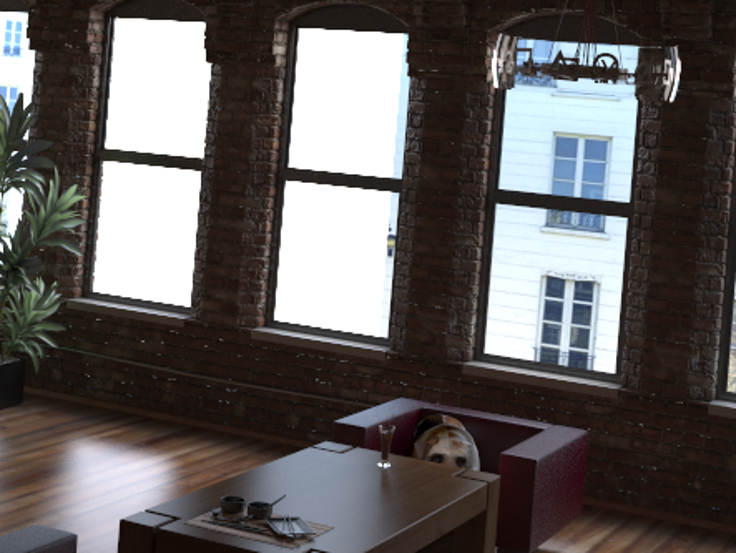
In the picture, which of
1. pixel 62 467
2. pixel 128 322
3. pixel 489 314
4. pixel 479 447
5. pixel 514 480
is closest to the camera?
pixel 514 480

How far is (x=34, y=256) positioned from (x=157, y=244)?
0.93 meters

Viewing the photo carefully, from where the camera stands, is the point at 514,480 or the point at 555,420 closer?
the point at 514,480

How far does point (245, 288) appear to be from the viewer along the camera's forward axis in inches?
380

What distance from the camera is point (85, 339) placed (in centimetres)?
1019

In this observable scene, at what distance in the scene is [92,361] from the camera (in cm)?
1018

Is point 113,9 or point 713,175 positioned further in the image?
point 113,9

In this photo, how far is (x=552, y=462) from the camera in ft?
24.1

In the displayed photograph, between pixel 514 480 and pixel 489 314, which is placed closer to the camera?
pixel 514 480

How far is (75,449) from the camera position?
896cm

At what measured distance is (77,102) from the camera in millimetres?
10135

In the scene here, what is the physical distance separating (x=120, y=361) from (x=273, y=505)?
4180 millimetres

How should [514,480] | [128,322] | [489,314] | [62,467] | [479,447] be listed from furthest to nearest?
1. [128,322]
2. [489,314]
3. [62,467]
4. [479,447]
5. [514,480]

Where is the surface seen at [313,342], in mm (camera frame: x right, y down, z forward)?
(-349, 413, 9446)

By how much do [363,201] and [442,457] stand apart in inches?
100

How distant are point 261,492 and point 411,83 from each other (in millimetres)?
3688

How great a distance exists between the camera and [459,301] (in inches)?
356

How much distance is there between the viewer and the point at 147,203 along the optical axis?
398 inches

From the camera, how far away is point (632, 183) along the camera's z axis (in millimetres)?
8698

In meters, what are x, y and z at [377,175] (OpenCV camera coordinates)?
(0.06, -0.65, 9.39)

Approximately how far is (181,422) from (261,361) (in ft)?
2.38

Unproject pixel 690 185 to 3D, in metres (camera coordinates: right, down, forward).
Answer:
(1.82, -0.52, 8.37)

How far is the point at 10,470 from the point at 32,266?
5.64 feet
